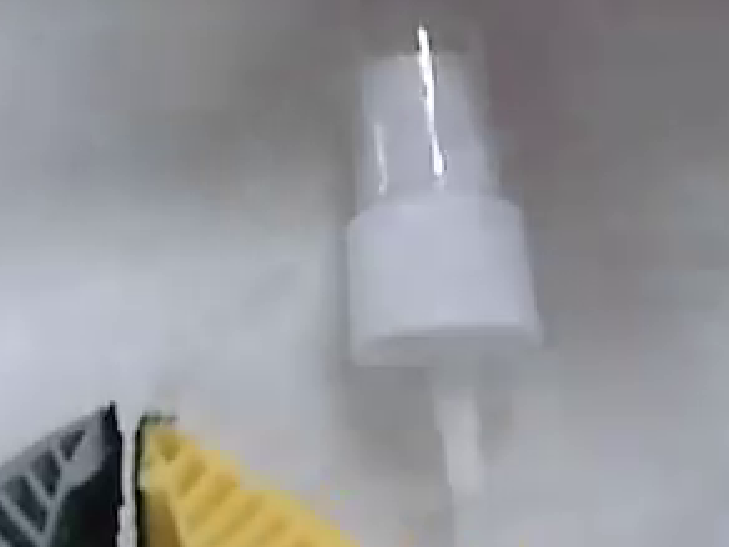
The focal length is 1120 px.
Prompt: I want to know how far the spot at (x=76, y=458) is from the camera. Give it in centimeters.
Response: Looks like 12.0 cm.

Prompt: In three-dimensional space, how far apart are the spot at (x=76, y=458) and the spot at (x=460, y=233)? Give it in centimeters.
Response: approx 6.3 cm

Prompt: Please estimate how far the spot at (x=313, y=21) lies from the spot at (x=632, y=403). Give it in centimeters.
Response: Close to 7.3 cm.

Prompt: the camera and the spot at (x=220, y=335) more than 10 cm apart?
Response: Yes

